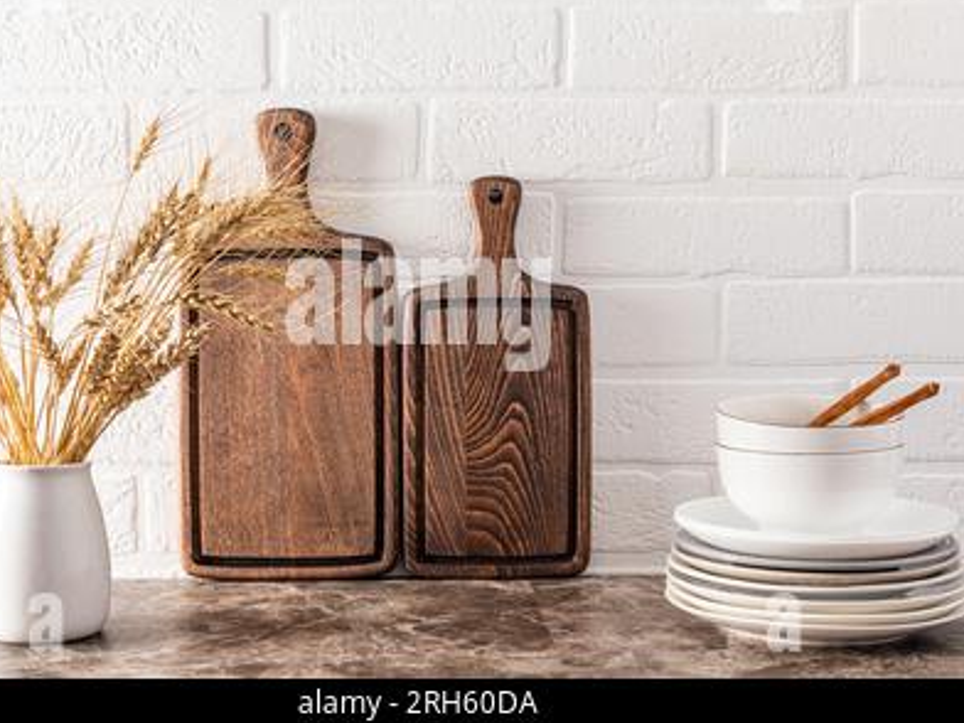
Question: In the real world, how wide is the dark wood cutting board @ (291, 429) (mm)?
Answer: Maybe 183 mm.

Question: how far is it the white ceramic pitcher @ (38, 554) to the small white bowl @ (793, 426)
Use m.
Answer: I'd say 0.589 m.

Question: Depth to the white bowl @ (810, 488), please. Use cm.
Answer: Its depth is about 153.0 cm.

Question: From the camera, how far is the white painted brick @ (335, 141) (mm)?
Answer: It's roughly 1761 mm from the lens.

